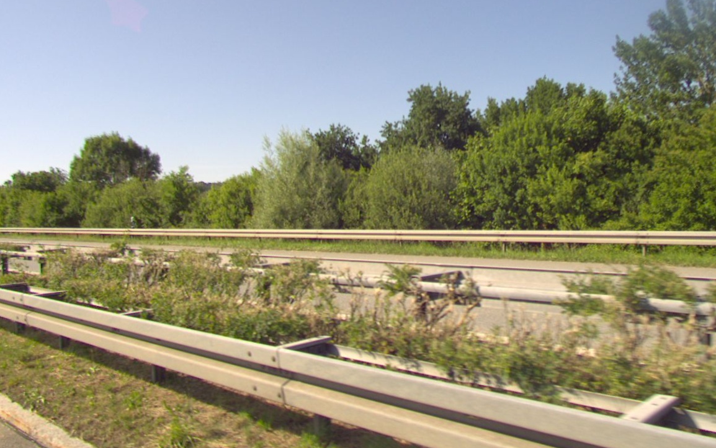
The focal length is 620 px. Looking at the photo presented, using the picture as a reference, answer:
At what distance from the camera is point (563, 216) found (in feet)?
64.7

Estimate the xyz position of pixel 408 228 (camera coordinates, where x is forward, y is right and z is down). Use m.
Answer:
(22.88, 1.90, 0.17)

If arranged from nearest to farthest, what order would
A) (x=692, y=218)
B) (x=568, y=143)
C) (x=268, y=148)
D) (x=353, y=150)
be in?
1. (x=692, y=218)
2. (x=568, y=143)
3. (x=268, y=148)
4. (x=353, y=150)

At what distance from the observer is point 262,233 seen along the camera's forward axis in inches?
1015

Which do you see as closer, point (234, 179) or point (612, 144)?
point (612, 144)

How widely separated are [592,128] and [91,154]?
68.7 meters

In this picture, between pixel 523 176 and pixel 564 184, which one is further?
pixel 523 176

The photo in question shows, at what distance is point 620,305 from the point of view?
3413 millimetres

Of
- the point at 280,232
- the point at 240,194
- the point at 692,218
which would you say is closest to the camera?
the point at 692,218

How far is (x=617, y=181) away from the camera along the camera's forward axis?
62.7ft

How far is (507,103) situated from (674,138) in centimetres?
3292

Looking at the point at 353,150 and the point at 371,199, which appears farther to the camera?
the point at 353,150

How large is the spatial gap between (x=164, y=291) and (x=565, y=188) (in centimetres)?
1354

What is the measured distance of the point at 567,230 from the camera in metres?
19.8

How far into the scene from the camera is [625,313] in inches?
135

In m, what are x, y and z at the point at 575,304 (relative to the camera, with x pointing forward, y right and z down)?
(3.68, 1.32, 0.47)

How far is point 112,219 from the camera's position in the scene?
145 feet

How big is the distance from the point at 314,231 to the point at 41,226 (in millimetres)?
36772

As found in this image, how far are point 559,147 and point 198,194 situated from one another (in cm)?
2756

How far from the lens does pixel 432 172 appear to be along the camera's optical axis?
2342 centimetres

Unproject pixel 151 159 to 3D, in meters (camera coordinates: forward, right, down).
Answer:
(79.39, -25.85, -7.89)

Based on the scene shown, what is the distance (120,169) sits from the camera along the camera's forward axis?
71.4 meters

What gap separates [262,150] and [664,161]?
58.1 ft
